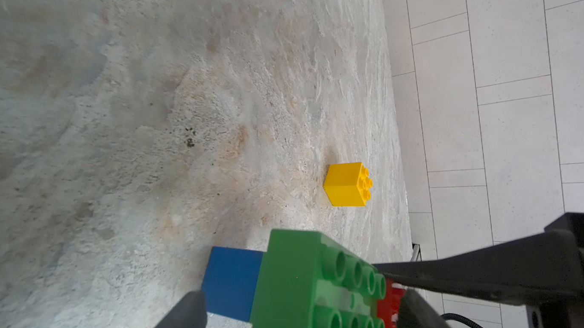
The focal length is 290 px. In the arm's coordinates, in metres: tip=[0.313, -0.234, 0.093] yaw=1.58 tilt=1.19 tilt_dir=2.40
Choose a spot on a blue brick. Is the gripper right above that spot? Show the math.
Blue brick: at (231, 285)
Going straight down, the gripper lands at: (301, 299)
Offset right in the picture ≈ 0.029 m, ignoring height (the point only appears left of the landing spot because of the viewpoint)
Offset up in the picture ≈ -0.004 m
Picture right, in the arm's axes = (cos(yaw), sin(yaw)) = (cos(1.58), sin(1.58)) = (-0.009, 1.000)
Picture up, in the arm's axes = (-sin(yaw), cos(yaw)) = (-1.000, -0.009)
Move = offset right · picture right + offset up · picture up = 0.029 · (-0.009, 1.000) + (-0.004) · (-1.000, -0.009) = (0.004, 0.029) m
Target = tip + move = (0.313, -0.234) + (0.004, 0.029) = (0.317, -0.205) m
Distance to move = √(0.004² + 0.029²) = 0.029 m
Lined up (within 0.02 m)? 0.029 ≥ 0.02, so no
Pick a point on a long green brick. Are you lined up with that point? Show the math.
Long green brick: at (303, 294)
Going straight down, the gripper lands at: (301, 299)
Offset right in the picture ≈ -0.015 m
Offset up in the picture ≈ 0.006 m
Picture right, in the arm's axes = (cos(yaw), sin(yaw)) = (cos(1.58), sin(1.58)) = (-0.009, 1.000)
Picture up, in the arm's axes = (-sin(yaw), cos(yaw)) = (-1.000, -0.009)
Move = offset right · picture right + offset up · picture up = -0.015 · (-0.009, 1.000) + 0.006 · (-1.000, -0.009) = (-0.006, -0.015) m
Target = tip + move = (0.313, -0.234) + (-0.006, -0.015) = (0.307, -0.249) m
Distance to move = √((-0.006)² + (-0.015)²) = 0.016 m
Lined up (within 0.02 m)? 0.016 < 0.02, so yes
